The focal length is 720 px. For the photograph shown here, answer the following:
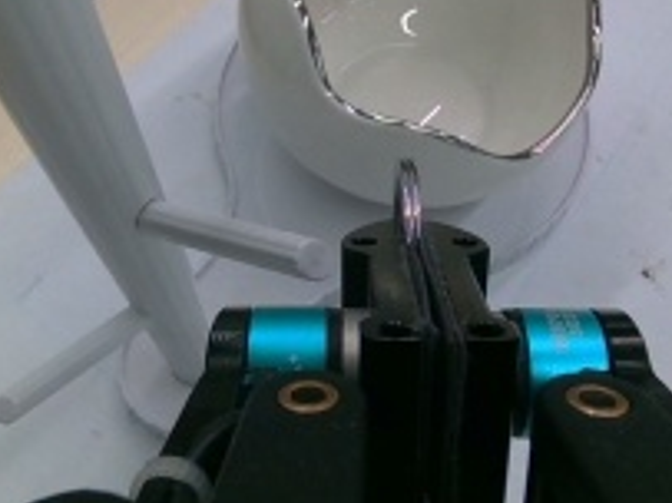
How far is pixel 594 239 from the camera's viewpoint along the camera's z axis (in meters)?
0.312

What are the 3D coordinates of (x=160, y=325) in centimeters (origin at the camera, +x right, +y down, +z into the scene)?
(-5.0, 2.1, 20.7)

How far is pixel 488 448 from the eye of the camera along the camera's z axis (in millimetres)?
84

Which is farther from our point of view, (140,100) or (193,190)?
(140,100)

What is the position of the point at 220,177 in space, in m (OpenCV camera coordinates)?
(-0.049, -0.032, 0.305)

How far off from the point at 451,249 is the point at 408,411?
41mm

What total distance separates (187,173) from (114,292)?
0.058 meters

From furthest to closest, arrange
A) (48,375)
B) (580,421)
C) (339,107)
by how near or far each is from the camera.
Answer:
(339,107) → (48,375) → (580,421)

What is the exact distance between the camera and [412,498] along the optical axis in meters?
0.085

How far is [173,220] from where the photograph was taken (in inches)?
5.83

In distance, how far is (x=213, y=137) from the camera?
0.314m

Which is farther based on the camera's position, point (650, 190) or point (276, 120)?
point (650, 190)

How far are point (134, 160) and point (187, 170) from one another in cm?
17.0

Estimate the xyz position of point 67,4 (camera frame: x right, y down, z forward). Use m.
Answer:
(-0.038, -0.035, 0.102)

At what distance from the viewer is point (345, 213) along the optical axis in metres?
0.298

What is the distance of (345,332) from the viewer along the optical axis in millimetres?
89

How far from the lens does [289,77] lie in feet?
0.757

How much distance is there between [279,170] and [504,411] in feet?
0.760

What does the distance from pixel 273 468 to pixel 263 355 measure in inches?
1.04

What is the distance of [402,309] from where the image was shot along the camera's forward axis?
9.0cm

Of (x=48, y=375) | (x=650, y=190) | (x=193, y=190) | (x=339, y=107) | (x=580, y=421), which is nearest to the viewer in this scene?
(x=580, y=421)

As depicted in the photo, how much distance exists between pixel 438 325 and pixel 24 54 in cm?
7.1

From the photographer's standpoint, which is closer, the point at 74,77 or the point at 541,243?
the point at 74,77
